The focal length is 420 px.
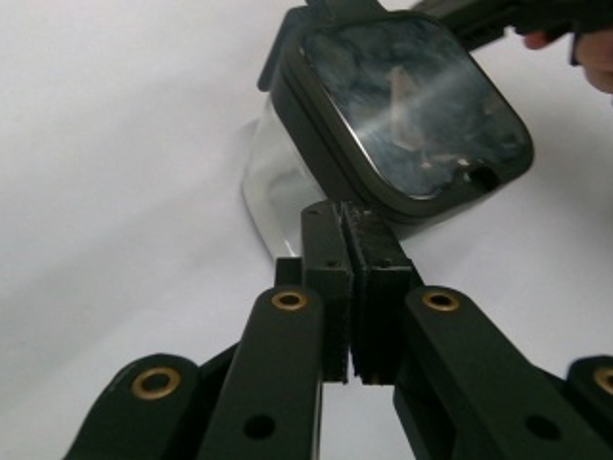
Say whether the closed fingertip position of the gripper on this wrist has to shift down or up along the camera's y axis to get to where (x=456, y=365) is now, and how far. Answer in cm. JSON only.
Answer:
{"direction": "down", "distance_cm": 1.7}

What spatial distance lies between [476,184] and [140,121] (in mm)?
154

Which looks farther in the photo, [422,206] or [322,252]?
[422,206]

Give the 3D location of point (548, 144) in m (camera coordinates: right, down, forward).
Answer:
(0.166, -0.059, 0.288)

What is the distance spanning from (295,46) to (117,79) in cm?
11.8

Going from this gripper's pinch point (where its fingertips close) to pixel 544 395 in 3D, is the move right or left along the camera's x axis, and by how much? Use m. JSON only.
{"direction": "right", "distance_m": 0.022}

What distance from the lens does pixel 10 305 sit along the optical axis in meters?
0.149

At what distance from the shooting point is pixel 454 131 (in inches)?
5.27

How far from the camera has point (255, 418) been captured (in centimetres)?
5.0

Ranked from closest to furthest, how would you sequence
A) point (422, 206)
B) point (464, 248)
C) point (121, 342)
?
point (422, 206), point (121, 342), point (464, 248)

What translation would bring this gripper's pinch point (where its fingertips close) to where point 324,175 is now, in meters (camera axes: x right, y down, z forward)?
(-0.002, -0.019, 0.019)

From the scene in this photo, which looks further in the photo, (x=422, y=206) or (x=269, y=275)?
(x=269, y=275)

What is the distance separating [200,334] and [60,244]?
0.067 metres

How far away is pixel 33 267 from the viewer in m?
0.157

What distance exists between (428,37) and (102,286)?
0.509 feet

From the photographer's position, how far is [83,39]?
209mm

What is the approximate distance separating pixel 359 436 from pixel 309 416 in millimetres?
133

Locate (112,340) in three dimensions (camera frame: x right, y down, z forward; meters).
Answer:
(-0.073, 0.042, 0.154)

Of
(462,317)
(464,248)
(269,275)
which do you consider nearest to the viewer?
(462,317)

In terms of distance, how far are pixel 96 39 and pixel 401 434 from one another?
0.238 m

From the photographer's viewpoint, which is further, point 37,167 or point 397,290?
point 37,167

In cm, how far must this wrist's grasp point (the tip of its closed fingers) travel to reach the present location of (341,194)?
2.1

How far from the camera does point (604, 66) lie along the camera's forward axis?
182mm

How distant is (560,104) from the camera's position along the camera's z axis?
31.3cm

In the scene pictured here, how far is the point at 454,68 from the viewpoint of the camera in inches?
5.79

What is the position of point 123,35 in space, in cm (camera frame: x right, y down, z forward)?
(-9.7, -10.3, 21.8)

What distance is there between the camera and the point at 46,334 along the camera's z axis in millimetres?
149
